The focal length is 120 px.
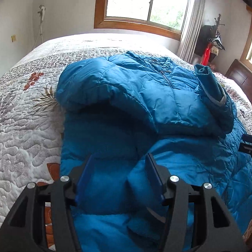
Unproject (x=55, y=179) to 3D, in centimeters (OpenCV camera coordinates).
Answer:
(-9.2, 7.1, 12.5)

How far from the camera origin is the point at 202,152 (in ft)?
0.446

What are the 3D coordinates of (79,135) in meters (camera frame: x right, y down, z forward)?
(-0.061, 0.012, 0.149)

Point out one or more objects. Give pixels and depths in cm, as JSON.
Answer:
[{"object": "cuff", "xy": [143, 186], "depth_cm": 10.0}, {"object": "blue puffer jacket", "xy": [157, 100], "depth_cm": 17.1}]

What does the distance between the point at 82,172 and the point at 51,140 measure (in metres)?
0.111

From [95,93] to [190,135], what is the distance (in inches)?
5.39

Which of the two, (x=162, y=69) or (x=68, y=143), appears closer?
(x=68, y=143)

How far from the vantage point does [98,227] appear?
8.1 cm

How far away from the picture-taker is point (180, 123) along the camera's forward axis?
0.146 metres

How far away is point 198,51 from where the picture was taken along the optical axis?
163.1cm

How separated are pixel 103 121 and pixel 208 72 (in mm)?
177

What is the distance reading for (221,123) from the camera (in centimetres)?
14.9

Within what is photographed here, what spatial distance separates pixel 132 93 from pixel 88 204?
13.2 centimetres

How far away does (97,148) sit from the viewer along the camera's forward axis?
140 mm

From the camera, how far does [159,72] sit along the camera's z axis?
0.320 metres

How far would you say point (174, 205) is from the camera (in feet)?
0.172

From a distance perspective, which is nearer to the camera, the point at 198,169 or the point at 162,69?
the point at 198,169

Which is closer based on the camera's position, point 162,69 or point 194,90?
point 194,90
